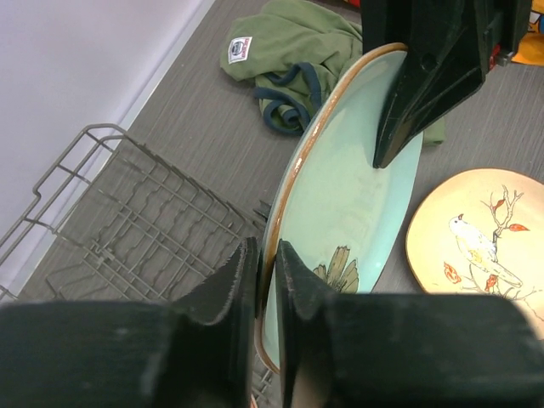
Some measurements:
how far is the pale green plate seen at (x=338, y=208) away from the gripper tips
approximately 7.5 cm
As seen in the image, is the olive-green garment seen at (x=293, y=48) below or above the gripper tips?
above
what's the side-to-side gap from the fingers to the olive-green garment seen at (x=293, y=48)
right by 3.6 cm
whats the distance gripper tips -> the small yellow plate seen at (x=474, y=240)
approximately 36.1 cm
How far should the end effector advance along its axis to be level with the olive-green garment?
approximately 39.2 cm
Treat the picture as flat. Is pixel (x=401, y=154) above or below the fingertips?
above
